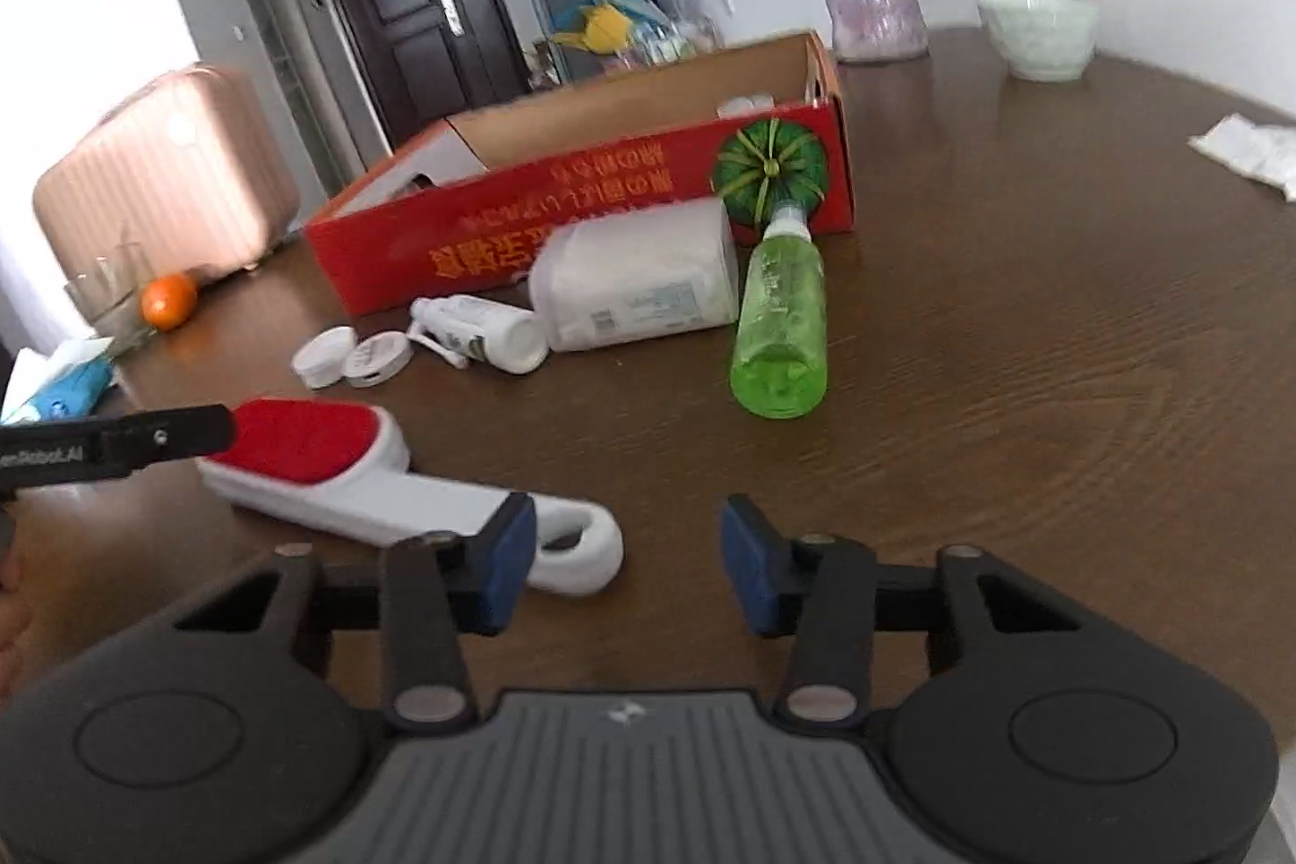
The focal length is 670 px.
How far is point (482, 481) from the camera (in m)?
0.25
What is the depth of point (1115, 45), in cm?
49.3
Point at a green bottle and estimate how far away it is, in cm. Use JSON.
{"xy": [778, 365], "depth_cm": 21.3}
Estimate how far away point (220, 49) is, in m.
2.47
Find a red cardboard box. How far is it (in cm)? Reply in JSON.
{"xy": [459, 211], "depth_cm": 34.7}
